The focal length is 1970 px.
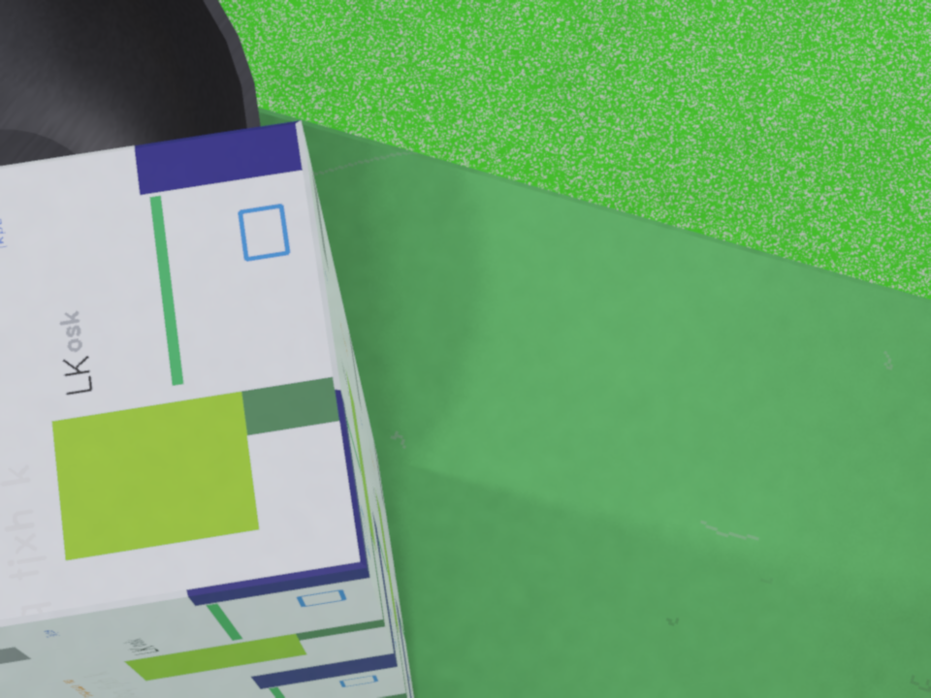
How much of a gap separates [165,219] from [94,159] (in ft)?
0.05

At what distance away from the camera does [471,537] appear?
453 mm

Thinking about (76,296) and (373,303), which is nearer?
(76,296)

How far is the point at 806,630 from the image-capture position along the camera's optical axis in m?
0.45

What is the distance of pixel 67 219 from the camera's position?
27.8 centimetres

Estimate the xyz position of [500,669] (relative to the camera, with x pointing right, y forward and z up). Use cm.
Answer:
(0.8, 44.4, -7.2)

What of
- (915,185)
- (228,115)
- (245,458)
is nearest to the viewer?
(245,458)

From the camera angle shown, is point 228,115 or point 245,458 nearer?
point 245,458

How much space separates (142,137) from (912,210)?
94.5cm

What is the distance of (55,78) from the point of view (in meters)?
0.48

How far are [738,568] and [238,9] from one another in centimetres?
101.4

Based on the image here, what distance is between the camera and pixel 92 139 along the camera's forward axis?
481 millimetres

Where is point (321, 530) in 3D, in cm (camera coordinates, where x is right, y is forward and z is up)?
(-1.9, 26.3, -2.4)

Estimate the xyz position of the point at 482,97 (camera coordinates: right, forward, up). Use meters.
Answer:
(0.012, 1.371, 0.176)

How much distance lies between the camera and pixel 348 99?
4.500 ft

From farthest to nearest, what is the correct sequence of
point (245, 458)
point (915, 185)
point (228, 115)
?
point (915, 185) → point (228, 115) → point (245, 458)

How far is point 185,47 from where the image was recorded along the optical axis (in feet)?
1.50

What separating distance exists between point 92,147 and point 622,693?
0.601 feet

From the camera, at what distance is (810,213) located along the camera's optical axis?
133.9cm

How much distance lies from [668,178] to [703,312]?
0.89 m

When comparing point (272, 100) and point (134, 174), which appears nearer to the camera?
point (134, 174)

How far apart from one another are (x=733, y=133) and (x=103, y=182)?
1112mm

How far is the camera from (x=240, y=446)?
0.27m
